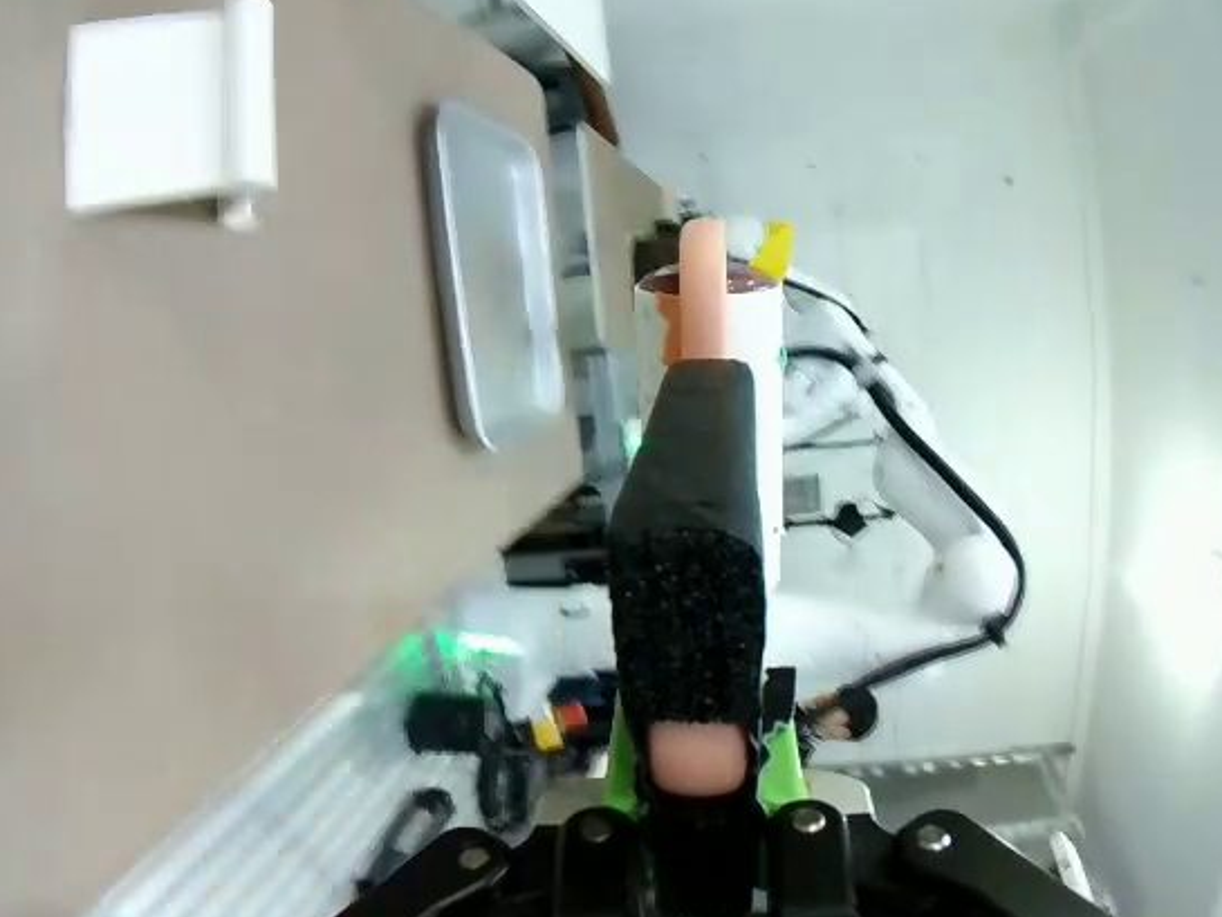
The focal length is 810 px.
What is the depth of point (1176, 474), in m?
2.83
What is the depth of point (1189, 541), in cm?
273.0
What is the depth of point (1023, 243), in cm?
349.8
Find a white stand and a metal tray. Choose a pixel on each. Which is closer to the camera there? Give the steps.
White stand: at (171, 90), depth ~ 33.8 cm
Metal tray: at (485, 169), depth ~ 87.9 cm
Comparison: 33.8 < 87.9
Closer: white stand
